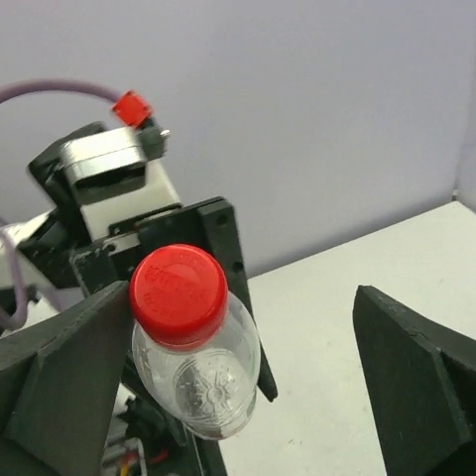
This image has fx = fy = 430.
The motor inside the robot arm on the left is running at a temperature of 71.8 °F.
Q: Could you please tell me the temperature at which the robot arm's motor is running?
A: The robot arm's motor is running at 71.8 °F.
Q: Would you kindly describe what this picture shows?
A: A clear bottle with a red cap is held by a black gripper on a robot arm, above a white surface with a plain grey wall behind, while two dark gripper fingers show at the left and right edges.
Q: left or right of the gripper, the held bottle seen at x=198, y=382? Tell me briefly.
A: Horizontally, the held bottle seen at x=198, y=382 is offset from the gripper to the left.
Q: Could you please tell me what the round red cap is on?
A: The round red cap is on a clear plastic bottle.
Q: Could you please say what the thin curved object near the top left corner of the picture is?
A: It is a purplish cable or tube.
